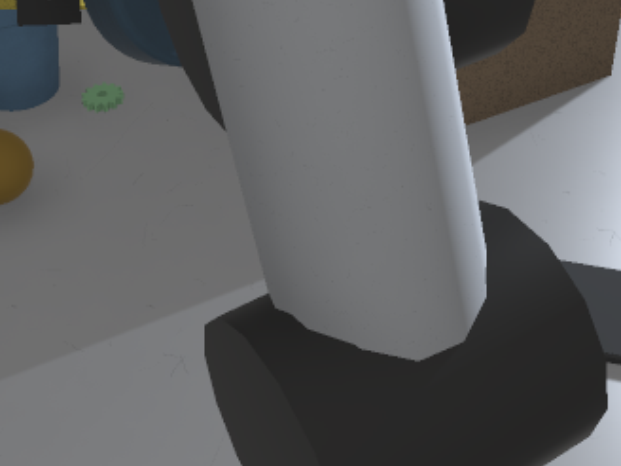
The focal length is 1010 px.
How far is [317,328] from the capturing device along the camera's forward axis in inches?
13.15

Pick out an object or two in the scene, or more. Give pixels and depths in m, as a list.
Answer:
- gear (103, 97): 0.849 m
- cup (4, 53): 0.803 m

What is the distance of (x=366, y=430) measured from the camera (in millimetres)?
321

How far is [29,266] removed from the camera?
71.7 cm

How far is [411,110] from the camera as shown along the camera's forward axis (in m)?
0.301

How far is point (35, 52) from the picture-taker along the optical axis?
32.11 inches

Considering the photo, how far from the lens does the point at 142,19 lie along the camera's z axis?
1.477 ft

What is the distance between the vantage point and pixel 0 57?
805 millimetres
